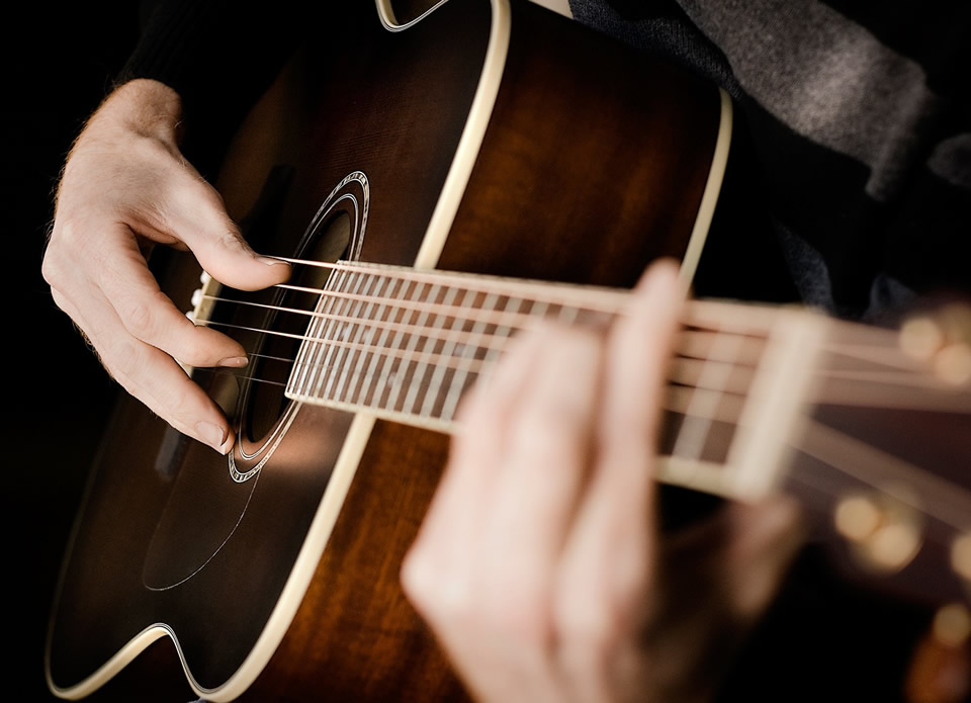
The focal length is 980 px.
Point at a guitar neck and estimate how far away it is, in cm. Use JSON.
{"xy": [480, 319], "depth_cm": 33.5}
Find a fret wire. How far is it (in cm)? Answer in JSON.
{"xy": [446, 354], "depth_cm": 34.1}
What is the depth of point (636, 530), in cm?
25.0
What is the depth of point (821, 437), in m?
0.253
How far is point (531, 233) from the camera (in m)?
0.396
